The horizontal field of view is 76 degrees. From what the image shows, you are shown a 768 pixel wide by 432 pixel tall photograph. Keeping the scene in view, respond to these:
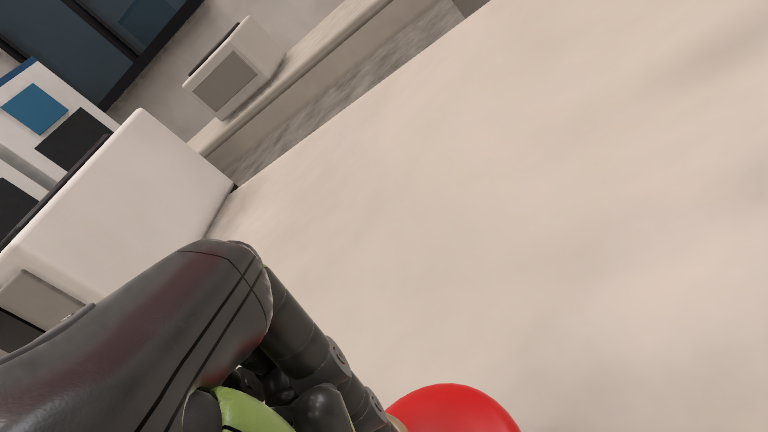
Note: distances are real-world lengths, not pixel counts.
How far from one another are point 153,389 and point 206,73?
7.073 ft

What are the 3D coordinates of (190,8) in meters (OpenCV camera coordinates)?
(-1.673, -1.794, 4.280)

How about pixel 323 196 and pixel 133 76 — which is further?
pixel 133 76

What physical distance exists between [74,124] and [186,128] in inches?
66.14

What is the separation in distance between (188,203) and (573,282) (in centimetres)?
96.2

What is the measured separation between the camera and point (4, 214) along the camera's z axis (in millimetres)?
3070

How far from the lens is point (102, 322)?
0.301 feet

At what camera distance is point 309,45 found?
1.977 m

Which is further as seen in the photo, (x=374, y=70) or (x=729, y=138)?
(x=374, y=70)

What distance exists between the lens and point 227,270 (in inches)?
4.74

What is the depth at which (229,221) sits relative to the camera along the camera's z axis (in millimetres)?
1074

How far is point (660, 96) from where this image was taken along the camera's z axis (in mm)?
414

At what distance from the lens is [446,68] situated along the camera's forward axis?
783 millimetres

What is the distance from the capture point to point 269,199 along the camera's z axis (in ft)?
3.209

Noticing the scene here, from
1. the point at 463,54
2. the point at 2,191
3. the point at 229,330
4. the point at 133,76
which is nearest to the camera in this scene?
the point at 229,330

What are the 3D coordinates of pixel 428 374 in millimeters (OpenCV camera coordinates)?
(35, 125, 391)

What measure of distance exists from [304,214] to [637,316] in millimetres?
572

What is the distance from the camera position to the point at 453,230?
49.2 centimetres

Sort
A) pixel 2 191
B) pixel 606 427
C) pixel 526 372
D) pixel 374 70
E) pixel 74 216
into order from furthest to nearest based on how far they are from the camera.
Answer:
pixel 374 70, pixel 2 191, pixel 74 216, pixel 526 372, pixel 606 427

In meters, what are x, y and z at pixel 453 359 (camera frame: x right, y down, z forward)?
(0.054, 0.111, 0.383)

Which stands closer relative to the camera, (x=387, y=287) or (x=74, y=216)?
(x=387, y=287)

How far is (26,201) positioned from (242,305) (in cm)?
383.5

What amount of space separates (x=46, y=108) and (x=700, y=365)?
14.039ft
